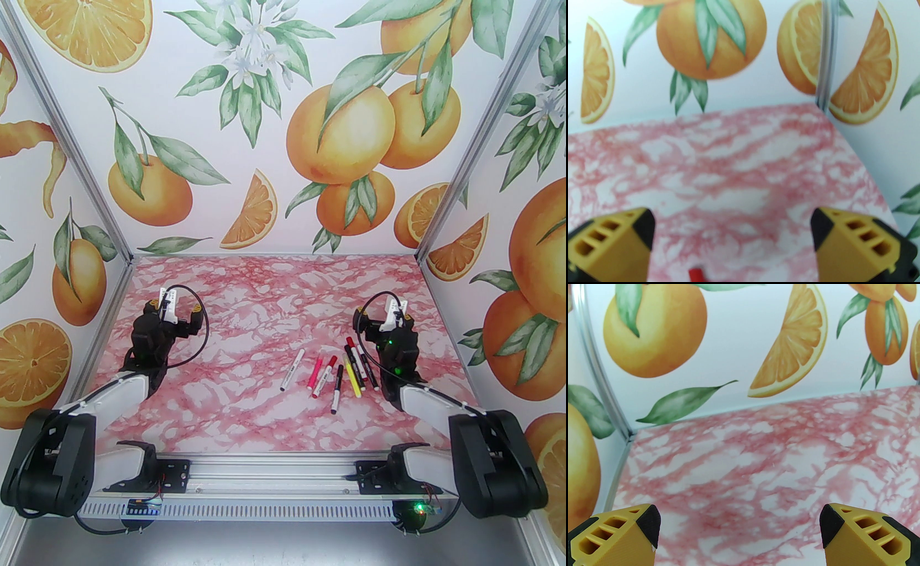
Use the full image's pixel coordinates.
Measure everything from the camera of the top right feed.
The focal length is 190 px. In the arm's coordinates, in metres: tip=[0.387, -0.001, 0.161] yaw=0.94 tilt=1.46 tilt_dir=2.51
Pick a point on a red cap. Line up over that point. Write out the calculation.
Red cap: pixel (696, 274)
Where the gripper would land: (742, 275)
Offset right in the picture ≈ -0.055 m
Offset up in the picture ≈ -0.003 m
Picture right, in the arm's axes = (cos(yaw), sin(yaw)) = (cos(0.94), sin(0.94)) = (0.590, 0.808)
Picture up, in the arm's axes = (-sin(yaw), cos(yaw)) = (-0.808, 0.590)
Move = offset right × picture right + offset up × picture up = -0.055 × (0.590, 0.808) + (-0.003) × (-0.808, 0.590) = (-0.030, -0.046) m
Goal = tip + move = (0.387, -0.001) + (-0.030, -0.046) = (0.357, -0.047) m
Distance to move = √((-0.030)² + (-0.046)²) = 0.055 m
Lined up before the move (within 0.02 m)? 0.055 ≥ 0.02, so no
